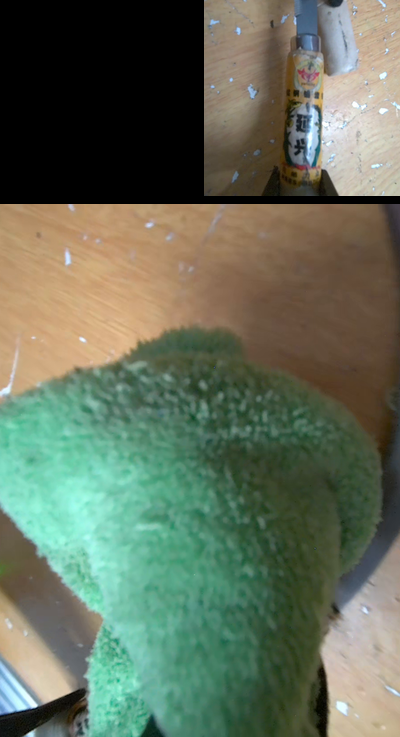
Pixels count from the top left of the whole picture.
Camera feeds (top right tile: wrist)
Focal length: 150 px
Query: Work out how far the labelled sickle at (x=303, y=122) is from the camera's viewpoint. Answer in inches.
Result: 3.0 in.
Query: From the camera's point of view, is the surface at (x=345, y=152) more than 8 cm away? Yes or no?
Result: Yes.
